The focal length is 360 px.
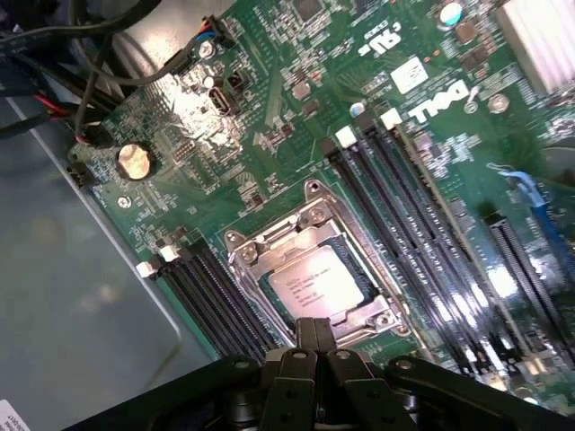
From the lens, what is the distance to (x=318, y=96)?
0.175 metres

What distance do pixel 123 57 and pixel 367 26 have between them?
0.139m

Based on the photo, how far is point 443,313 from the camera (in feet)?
0.626

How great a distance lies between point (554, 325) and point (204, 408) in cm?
17.7

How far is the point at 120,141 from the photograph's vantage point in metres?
0.204

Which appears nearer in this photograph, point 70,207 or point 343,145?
point 343,145

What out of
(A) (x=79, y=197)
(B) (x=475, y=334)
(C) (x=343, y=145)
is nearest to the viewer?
(C) (x=343, y=145)

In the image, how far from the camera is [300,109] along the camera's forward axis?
17.8 centimetres

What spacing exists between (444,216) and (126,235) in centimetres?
18.5

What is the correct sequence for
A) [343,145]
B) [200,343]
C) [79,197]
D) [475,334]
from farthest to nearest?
[200,343]
[79,197]
[475,334]
[343,145]

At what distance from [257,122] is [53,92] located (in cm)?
14.1

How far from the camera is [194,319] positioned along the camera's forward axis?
0.223 meters

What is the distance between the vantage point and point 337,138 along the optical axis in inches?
6.44

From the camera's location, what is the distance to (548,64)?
0.143 meters

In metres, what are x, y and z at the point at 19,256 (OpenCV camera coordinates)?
(-0.125, 0.017, 0.163)

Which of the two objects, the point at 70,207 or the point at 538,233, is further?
the point at 70,207

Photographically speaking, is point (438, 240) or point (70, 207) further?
point (70, 207)

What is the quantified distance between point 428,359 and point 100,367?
0.175 meters

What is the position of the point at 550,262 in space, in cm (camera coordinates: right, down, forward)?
(13.1, 2.2, 17.4)

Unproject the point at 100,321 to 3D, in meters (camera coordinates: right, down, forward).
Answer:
(-0.097, 0.053, 0.182)

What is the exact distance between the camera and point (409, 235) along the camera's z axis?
7.14 inches

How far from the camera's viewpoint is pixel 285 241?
0.193 meters

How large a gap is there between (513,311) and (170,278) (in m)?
0.193
